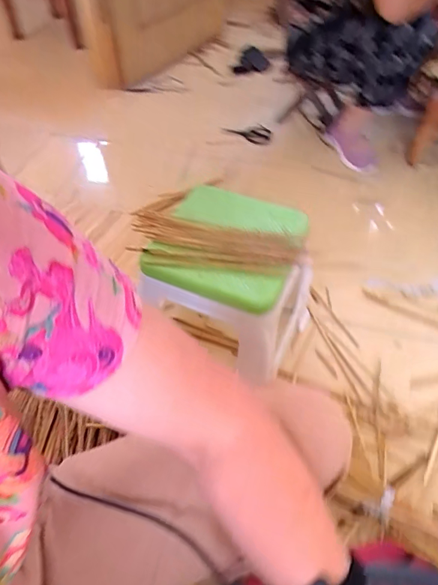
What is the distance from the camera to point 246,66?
6.556ft

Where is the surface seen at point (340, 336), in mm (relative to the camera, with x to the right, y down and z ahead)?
(289, 103, 966)

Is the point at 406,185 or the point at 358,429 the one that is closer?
the point at 358,429

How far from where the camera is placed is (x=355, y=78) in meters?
1.246

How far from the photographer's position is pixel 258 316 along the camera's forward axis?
64.2 cm

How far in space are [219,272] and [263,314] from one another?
100 mm

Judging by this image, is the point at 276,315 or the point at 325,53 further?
the point at 325,53

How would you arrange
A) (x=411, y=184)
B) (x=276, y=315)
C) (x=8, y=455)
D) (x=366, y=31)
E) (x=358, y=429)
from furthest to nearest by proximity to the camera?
1. (x=411, y=184)
2. (x=366, y=31)
3. (x=358, y=429)
4. (x=276, y=315)
5. (x=8, y=455)

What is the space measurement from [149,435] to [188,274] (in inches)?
15.82

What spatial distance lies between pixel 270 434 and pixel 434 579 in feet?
1.189

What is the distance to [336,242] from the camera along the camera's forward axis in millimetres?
1609

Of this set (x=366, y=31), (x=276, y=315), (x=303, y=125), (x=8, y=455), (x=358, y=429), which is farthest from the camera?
(x=303, y=125)

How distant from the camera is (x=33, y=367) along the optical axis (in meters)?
0.216

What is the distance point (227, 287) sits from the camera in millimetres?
648

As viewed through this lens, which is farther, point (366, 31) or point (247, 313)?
point (366, 31)

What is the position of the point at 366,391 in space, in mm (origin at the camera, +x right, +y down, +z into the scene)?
(319, 214, 881)

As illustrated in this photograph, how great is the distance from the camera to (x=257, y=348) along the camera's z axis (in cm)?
67.2

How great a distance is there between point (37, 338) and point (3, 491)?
10.9 centimetres

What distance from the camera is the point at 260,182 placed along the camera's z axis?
152.2 cm

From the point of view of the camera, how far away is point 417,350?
37.54 inches

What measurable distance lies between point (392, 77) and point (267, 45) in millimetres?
1396

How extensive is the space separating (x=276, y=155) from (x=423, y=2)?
635mm

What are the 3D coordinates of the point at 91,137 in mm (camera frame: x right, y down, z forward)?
(-700, -851, 2233)
